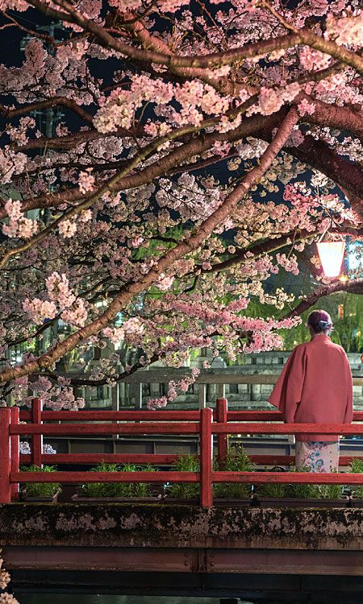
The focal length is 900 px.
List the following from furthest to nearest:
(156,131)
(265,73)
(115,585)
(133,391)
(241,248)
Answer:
(133,391), (241,248), (265,73), (115,585), (156,131)

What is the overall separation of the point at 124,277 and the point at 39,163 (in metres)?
2.38

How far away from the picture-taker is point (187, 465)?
8.87 meters

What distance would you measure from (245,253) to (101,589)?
4.80m

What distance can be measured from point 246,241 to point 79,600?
584cm

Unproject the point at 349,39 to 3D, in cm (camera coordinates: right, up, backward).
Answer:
(115, 181, -620)

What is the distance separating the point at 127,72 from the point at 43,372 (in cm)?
479

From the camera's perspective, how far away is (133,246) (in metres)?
12.6

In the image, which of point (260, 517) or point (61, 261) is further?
point (61, 261)

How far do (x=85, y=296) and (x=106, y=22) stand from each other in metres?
6.59

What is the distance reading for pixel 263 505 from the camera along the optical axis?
8.18m

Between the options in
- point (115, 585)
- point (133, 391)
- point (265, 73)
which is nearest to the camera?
point (115, 585)

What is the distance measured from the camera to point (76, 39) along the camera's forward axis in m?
6.84

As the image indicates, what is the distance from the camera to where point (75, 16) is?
5566mm

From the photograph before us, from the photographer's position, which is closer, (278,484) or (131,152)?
(278,484)

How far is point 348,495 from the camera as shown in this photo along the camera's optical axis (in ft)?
28.0

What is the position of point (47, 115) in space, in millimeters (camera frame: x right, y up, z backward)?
(-3652, 5108, -24703)

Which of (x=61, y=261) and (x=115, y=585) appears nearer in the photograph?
(x=115, y=585)

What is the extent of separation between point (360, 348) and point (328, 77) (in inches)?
1473

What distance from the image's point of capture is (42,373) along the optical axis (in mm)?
13703

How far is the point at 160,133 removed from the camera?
680cm

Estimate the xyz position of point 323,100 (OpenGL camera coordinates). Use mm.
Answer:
(1357, 1926, -8609)

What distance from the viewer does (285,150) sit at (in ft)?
29.6
